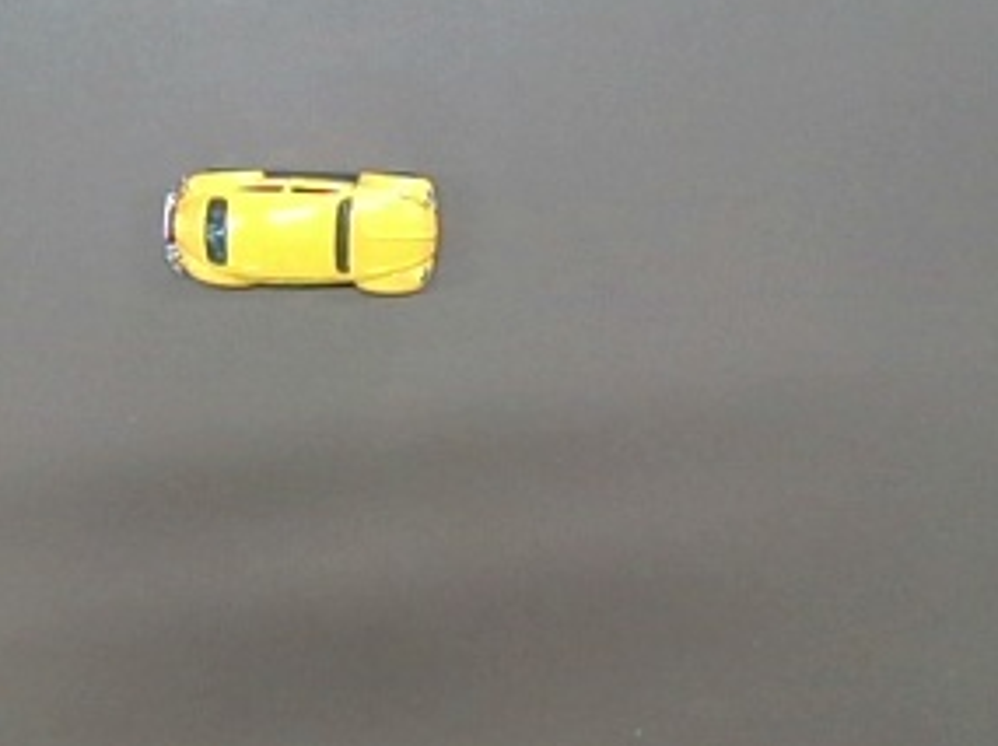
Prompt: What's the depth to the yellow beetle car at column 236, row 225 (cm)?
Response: approx. 53.3 centimeters

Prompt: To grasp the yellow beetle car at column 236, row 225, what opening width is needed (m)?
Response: approx. 0.045 meters

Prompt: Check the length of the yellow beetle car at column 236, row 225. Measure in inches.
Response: approx. 4.3 inches

